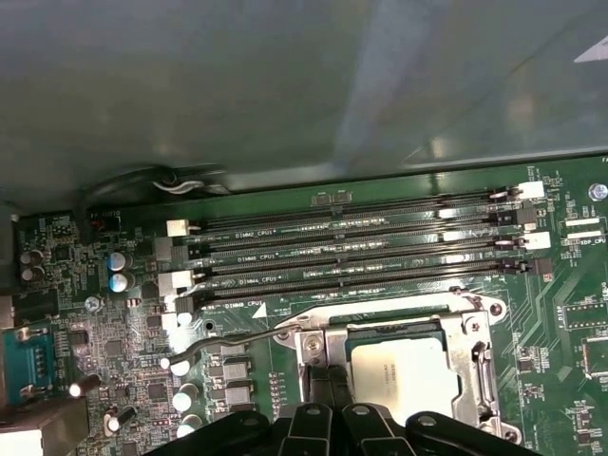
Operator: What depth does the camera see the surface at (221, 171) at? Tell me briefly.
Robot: Estimated at 15 centimeters.
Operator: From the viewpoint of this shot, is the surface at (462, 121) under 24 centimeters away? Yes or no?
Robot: Yes.
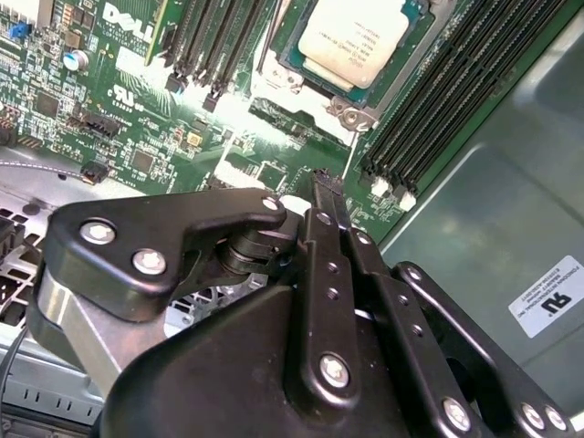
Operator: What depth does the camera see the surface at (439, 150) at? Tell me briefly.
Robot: Estimated at 21 centimeters.
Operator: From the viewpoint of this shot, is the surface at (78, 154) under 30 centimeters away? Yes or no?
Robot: Yes.
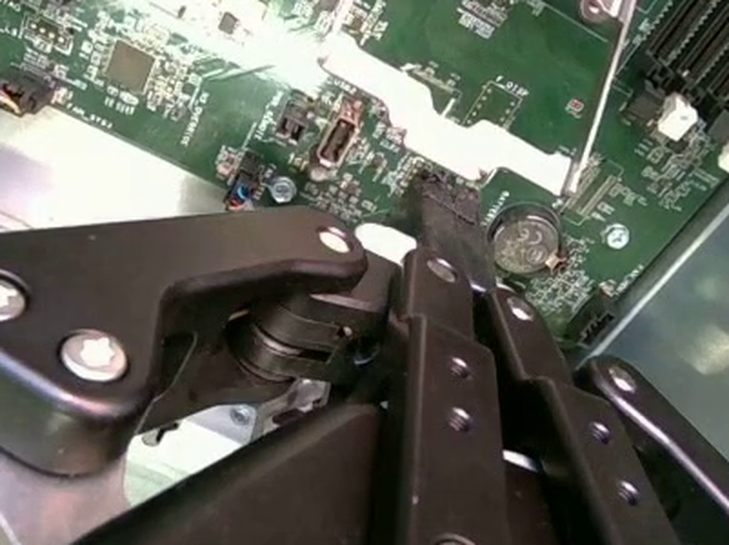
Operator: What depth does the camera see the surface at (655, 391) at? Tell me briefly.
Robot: Estimated at 12 centimeters.
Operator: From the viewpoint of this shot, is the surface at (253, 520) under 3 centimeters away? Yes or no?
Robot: No.
